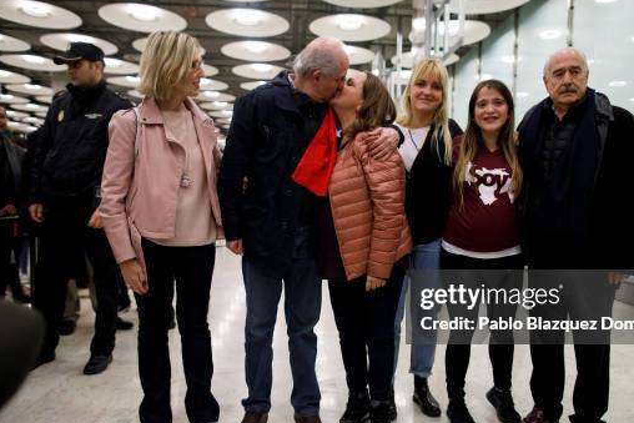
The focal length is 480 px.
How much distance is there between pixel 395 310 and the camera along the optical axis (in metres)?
2.11

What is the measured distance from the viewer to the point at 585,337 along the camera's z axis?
6.58 feet

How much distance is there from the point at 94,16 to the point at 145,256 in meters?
11.3

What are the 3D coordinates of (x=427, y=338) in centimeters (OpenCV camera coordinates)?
(57, 66, 243)

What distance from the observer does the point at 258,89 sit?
205 centimetres

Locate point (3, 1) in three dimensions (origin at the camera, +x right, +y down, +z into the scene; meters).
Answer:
(-4.31, -2.88, 6.81)

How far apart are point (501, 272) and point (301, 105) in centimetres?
115

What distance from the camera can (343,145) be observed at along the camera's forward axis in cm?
206

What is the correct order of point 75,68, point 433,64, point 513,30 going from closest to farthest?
point 433,64, point 75,68, point 513,30

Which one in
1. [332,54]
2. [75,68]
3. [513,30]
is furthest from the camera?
[513,30]

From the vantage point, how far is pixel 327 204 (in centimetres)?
204

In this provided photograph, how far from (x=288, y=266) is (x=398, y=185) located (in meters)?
0.58

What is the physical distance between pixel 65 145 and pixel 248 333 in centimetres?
162

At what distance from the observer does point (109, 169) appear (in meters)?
1.97

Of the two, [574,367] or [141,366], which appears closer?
[141,366]

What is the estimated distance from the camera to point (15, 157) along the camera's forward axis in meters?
4.02

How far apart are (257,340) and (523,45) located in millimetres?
7432

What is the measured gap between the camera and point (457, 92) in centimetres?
1101

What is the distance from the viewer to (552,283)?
2.11m

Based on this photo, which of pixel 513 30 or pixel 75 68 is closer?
pixel 75 68

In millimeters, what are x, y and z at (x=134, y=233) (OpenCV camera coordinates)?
(-736, 91, 1956)

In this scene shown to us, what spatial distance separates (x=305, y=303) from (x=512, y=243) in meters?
0.97
